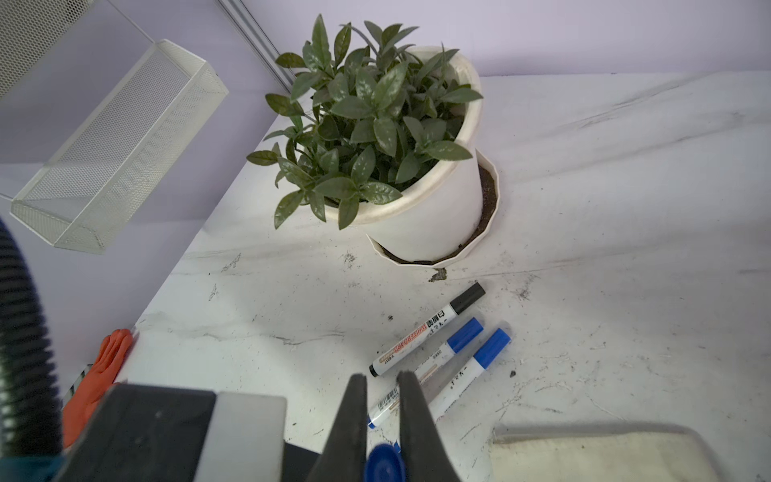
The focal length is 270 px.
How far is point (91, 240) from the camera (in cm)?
39.7
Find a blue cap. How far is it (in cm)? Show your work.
Pixel: (499, 340)
Edge pixels: (478, 363), (505, 333)
Span in the image = sqrt((505 - 478)^2 + (363 - 333)^2) = 40 px
Physical span: about 3.4 cm
Distance = focal length * physical span / span in the image = 270 * 3.4 / 40 = 22.9 cm
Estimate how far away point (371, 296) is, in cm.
32.5
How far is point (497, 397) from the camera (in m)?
0.230
